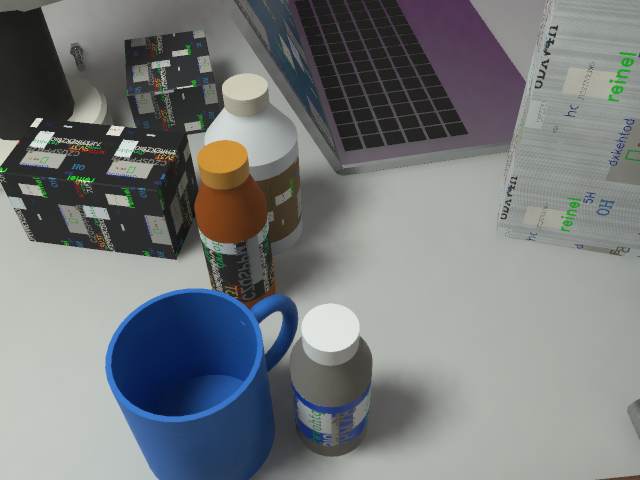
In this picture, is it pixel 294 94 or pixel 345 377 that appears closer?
pixel 345 377

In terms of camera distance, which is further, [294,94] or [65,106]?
[65,106]

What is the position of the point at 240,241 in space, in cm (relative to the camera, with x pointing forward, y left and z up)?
(42.1, 5.0, -0.1)

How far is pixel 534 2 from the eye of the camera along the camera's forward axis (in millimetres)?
764

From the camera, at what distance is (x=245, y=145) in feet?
1.449

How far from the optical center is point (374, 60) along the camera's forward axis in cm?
66.8

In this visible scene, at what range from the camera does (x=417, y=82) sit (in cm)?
64.2

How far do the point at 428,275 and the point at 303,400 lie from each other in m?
0.172

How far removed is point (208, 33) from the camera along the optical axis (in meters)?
0.733

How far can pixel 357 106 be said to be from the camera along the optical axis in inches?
24.33

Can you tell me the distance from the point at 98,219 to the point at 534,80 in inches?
12.58

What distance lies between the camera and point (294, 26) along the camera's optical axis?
691 millimetres

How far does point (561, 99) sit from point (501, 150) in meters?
0.164

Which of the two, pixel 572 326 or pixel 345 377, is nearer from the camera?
pixel 345 377

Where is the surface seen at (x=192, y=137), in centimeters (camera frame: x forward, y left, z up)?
(61.3, 11.7, 9.4)

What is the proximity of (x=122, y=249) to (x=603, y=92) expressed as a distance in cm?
35.6

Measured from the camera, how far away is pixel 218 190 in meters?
0.400
